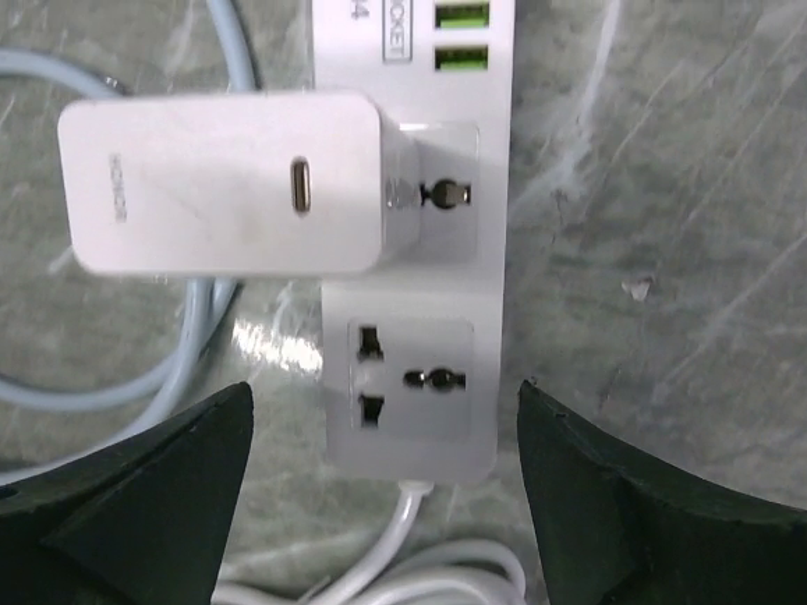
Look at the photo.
[request] How far in front of the tool tip does the white socket strip at (423, 317) sit along the approach axis, ignoring sideways offset? Tell me briefly.
[reply] 0.015 metres from the fingertips.
[request] Is it a move to the right to line the TCP up with the white adapter at (280, 184)? Reply YES or NO.
[reply] NO.
[request] From the wrist camera view, is the white socket strip at (423, 317) on the gripper's left side? Reply YES or NO.
[reply] NO.
